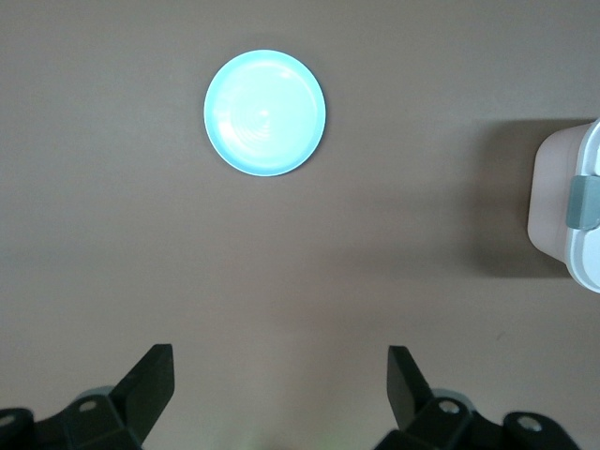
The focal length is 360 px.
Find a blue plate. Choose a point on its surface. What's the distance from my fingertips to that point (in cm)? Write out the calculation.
Where the fingertips would meet: pixel (280, 366), depth ≈ 16.4 cm
Blue plate: pixel (264, 112), depth ≈ 56.4 cm
Ahead = object depth − fingertip depth = 56.4 − 16.4 = 40.0 cm
Right of the fingertips ≈ -4.9 cm
Down from the fingertips ≈ -24.3 cm
Straight-line distance = √(ahead² + right² + down²) = √(40.0² + (-4.9)² + (-24.3)²) = 47.1 cm
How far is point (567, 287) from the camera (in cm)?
61.5
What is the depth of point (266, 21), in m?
0.544
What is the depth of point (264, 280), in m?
0.620
